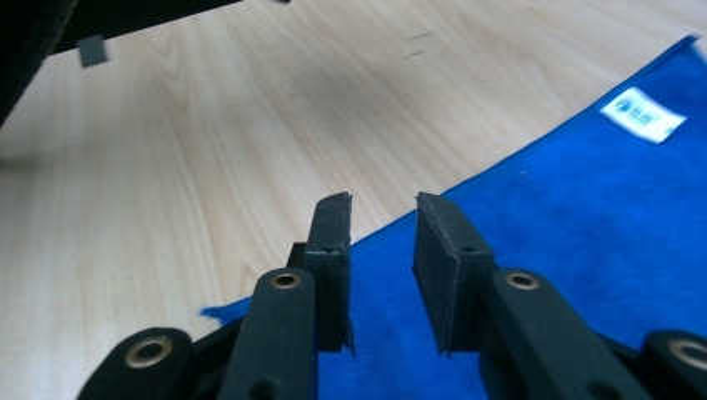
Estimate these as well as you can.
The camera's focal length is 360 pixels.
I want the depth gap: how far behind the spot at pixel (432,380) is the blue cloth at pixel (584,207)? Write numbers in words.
Four centimetres.

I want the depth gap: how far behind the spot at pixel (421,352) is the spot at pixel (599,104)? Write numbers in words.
Seven centimetres.

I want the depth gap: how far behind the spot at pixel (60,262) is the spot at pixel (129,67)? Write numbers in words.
Eleven centimetres.

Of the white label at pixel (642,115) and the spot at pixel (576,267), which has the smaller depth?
The spot at pixel (576,267).

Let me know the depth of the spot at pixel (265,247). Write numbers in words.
Eighteen centimetres.

